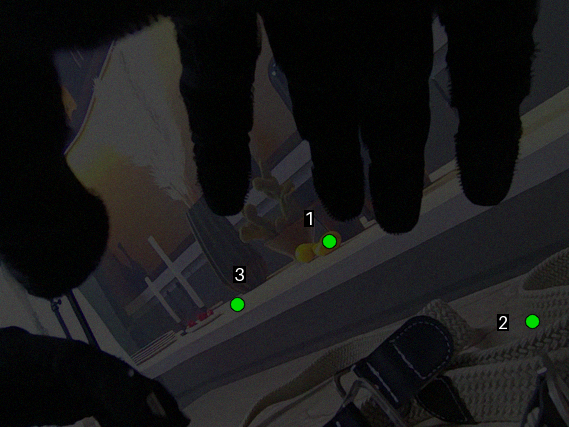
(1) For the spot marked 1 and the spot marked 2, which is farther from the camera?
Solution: That would be the spot marked 1.
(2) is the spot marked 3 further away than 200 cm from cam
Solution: No
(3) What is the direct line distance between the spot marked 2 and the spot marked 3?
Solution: It comes to 54.6 cm.
